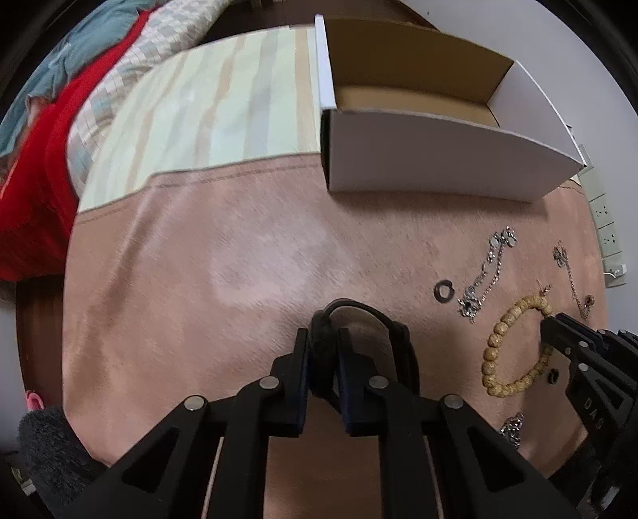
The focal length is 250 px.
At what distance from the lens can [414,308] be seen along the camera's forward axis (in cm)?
13.0

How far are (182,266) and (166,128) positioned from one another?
0.463 feet

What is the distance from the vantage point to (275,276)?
13.5 cm

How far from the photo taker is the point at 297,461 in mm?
112

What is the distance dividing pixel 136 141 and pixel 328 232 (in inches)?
8.42

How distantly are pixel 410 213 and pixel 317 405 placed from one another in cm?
12.5

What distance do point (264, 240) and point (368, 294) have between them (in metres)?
0.07

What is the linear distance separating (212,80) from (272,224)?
19.0 cm

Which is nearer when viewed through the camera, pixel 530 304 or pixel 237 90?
pixel 530 304

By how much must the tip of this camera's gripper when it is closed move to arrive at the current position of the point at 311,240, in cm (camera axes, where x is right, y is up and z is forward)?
(-0.5, 5.2, 0.8)

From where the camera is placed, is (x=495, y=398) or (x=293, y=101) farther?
(x=293, y=101)

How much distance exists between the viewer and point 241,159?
0.15m

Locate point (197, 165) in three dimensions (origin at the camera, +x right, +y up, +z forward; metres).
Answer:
(-0.090, 0.077, 0.151)

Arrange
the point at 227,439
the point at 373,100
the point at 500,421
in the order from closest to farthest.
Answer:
1. the point at 227,439
2. the point at 500,421
3. the point at 373,100

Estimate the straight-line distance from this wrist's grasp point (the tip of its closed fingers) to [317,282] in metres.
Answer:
0.03

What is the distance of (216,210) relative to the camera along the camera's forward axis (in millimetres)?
144

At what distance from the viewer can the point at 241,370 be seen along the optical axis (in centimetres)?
12.4

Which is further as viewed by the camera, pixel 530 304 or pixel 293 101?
pixel 293 101

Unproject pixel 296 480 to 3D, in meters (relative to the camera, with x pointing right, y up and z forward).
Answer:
(-0.016, -0.129, 0.109)

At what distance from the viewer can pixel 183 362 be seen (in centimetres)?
12.5

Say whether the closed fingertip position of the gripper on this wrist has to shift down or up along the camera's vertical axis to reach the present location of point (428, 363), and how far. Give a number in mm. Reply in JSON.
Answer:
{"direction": "down", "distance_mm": 18}

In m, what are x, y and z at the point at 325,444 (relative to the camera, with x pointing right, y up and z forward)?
(0.002, -0.099, 0.115)

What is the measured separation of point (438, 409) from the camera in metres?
0.06

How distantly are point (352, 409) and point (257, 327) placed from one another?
0.08m

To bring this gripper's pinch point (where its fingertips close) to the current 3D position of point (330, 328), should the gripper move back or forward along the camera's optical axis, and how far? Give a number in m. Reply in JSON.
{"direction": "back", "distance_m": 0.020}

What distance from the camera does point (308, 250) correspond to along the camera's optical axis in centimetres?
13.7

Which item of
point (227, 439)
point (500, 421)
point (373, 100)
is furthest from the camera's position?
point (373, 100)
